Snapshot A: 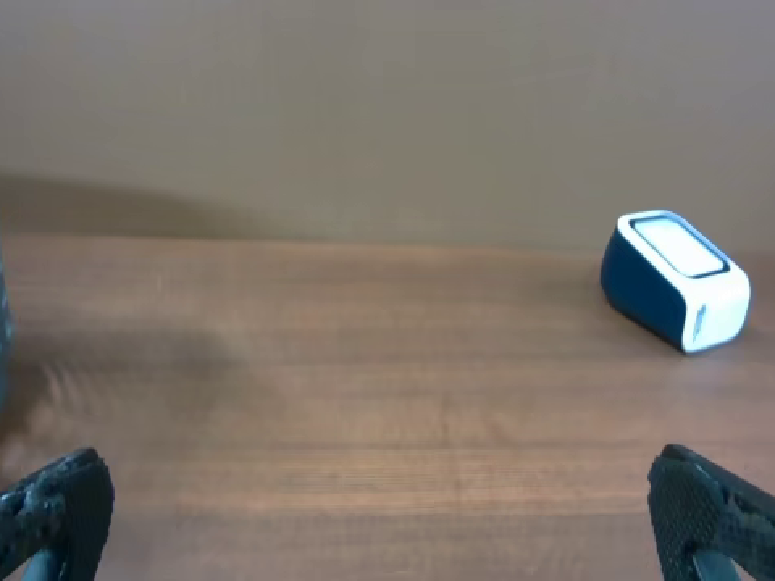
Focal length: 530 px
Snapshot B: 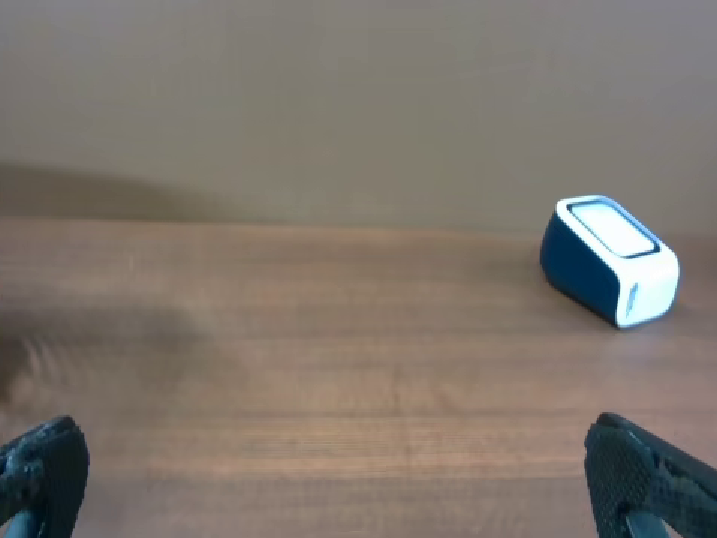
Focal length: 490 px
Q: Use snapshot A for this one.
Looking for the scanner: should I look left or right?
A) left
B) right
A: B
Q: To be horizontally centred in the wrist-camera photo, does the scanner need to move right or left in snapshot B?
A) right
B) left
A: B
